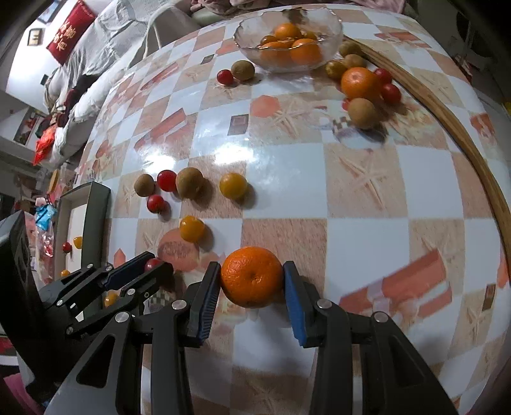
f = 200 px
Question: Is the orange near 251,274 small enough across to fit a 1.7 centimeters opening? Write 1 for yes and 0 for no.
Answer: 0

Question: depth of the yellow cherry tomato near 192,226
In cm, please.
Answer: Depth: 15.3 centimeters.

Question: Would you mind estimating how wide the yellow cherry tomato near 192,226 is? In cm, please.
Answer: Just about 2.1 centimeters.

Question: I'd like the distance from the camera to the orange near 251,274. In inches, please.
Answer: Somewhere near 4.1 inches.

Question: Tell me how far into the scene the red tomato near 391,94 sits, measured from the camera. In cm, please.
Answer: Close to 11.5 centimeters.

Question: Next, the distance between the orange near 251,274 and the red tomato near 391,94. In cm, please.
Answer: It's about 18.9 centimeters.

